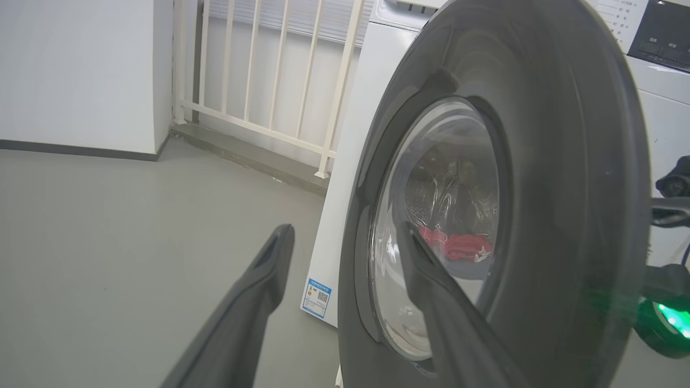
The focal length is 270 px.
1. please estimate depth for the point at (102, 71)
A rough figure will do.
4 feet
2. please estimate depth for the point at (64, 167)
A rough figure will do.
4 feet
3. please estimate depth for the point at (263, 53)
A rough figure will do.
4 feet
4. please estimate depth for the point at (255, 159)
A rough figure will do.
5 feet
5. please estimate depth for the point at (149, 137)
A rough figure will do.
5 feet
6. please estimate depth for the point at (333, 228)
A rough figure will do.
2 feet
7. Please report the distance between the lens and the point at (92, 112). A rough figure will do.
4 feet
